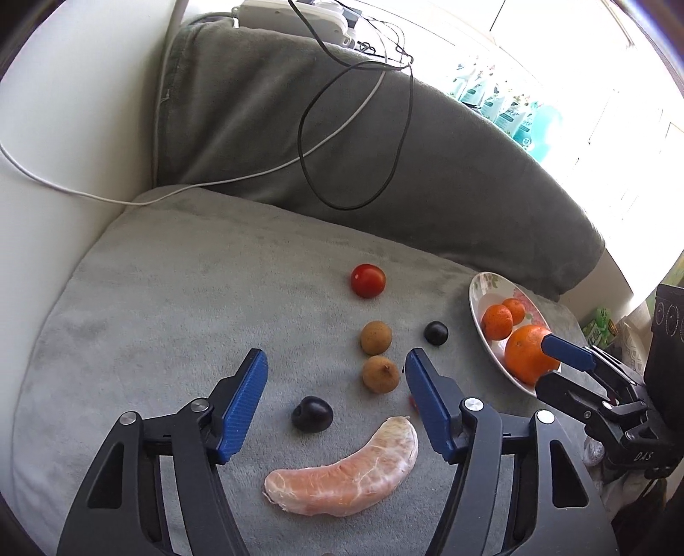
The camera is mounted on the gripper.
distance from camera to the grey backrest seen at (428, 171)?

About 27.6 cm

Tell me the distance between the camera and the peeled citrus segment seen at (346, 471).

About 12.5 cm

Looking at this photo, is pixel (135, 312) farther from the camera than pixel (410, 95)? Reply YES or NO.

NO

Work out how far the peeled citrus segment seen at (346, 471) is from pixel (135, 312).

About 17.7 cm

